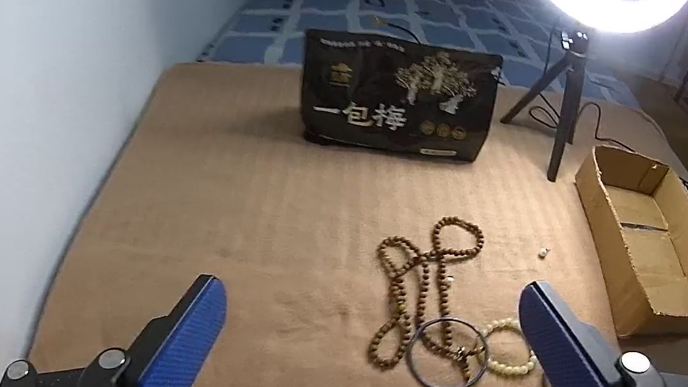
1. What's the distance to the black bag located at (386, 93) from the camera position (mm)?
Depth: 442 mm.
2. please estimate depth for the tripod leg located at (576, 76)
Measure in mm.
I'd estimate 436 mm.
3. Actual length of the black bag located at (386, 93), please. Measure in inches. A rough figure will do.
My estimate is 9 in.
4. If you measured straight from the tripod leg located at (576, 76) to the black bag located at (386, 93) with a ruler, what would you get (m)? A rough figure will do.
Looks like 0.26 m.
